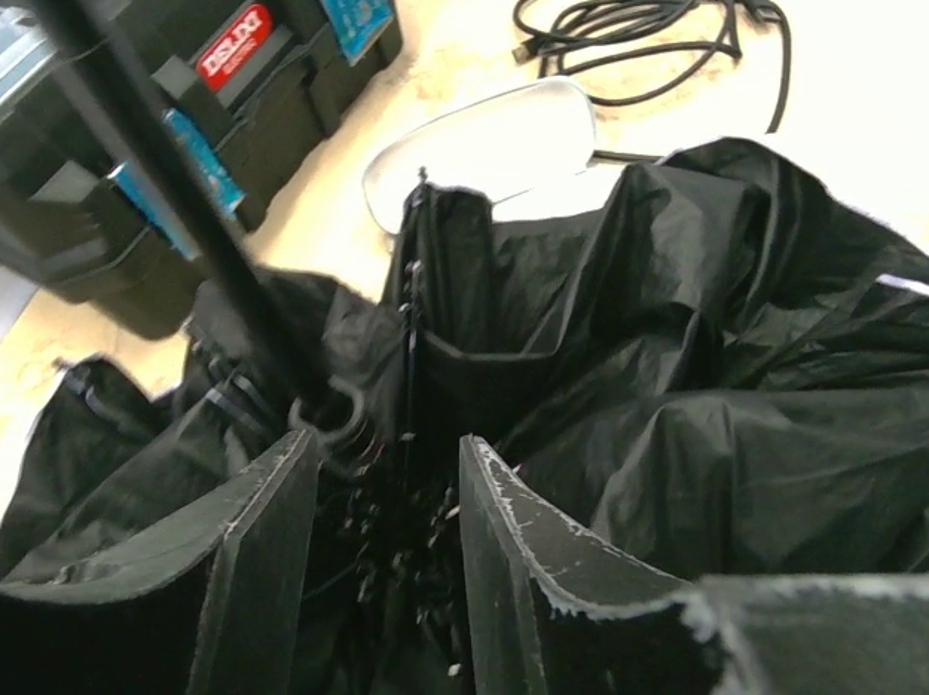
[request] How far do the fingertips need to slide left or right to match up with the umbrella at column 842, row 453?
[reply] right: 150 millimeters
[request] Distance from the jaw tips to the umbrella at column 842, row 453 along the approach axis?
[reply] 34 millimeters
